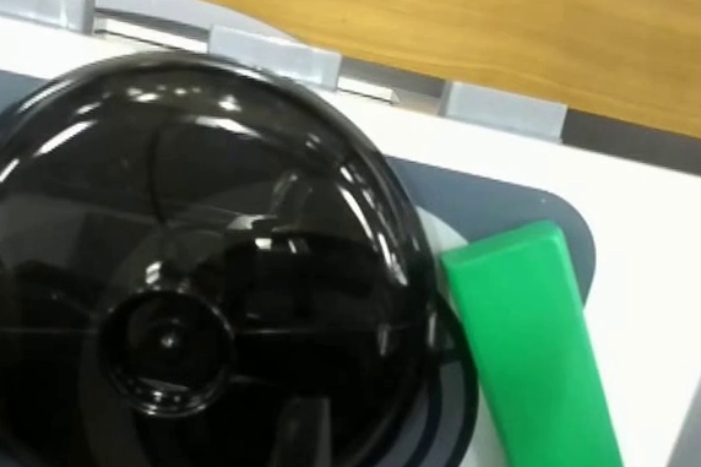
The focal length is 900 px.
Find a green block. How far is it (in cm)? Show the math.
Pixel: (511, 272)
Endpoints: (489, 410), (600, 381)
Size in pixels = √((600 − 489)² + (410 − 381)²) = 115 px
Actual size ≈ 2.9 cm
Depth = focal length × actual size / size in pixels = 900 × 2.9 / 115 = 22.7 cm
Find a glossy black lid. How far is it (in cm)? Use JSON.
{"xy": [184, 275], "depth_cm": 20.9}
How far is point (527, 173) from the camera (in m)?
0.218
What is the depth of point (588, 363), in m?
0.221
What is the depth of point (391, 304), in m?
0.216
